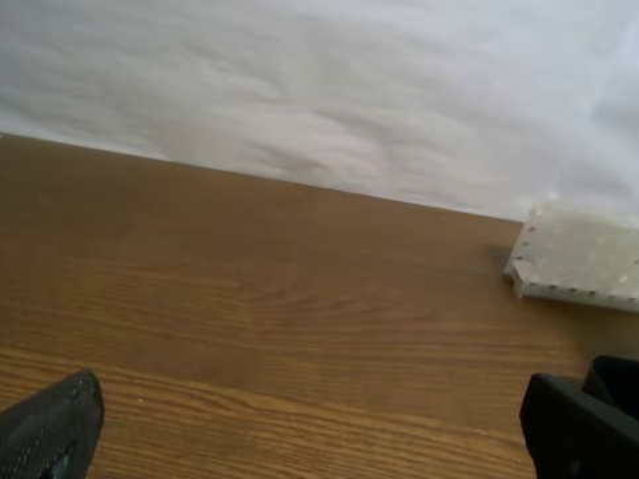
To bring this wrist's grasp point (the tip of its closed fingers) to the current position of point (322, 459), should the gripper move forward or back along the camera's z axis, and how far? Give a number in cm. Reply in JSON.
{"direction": "forward", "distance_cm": 17.5}

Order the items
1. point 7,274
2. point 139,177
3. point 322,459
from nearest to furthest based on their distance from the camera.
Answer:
point 322,459
point 7,274
point 139,177

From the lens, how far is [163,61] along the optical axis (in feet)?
1.884

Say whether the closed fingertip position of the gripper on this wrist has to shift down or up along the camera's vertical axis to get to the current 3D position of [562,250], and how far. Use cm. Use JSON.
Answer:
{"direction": "up", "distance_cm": 2.4}

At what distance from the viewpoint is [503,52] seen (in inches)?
21.10

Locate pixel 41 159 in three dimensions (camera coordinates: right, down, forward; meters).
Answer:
(-0.383, -0.111, 0.583)

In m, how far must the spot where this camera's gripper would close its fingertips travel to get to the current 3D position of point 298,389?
0.231

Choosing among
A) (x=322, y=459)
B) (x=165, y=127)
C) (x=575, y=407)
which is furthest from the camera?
(x=165, y=127)

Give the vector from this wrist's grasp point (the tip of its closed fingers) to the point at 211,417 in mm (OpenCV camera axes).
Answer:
(-70, 82, 188)

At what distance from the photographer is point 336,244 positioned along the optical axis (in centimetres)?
50.5

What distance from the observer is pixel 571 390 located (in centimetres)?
8.7

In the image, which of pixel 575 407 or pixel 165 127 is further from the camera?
pixel 165 127

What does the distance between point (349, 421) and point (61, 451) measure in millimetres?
242

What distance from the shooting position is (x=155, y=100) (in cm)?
60.0

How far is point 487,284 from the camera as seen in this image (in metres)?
0.482

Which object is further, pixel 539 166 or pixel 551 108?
pixel 539 166

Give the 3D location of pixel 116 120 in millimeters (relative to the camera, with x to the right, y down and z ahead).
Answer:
(-296, -174, 620)

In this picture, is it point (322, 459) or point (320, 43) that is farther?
point (320, 43)

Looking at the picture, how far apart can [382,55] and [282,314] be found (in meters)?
0.358

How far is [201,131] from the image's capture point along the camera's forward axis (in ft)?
2.020

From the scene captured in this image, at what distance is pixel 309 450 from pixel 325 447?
0.036 ft

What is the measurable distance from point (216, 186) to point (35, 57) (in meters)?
0.312

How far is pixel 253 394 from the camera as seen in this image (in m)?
0.305

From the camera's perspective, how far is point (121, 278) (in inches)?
15.43

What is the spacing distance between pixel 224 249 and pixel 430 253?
0.794ft

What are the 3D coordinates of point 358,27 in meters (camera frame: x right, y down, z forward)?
(0.048, -0.262, 0.532)

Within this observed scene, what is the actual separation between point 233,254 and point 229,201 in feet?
0.402
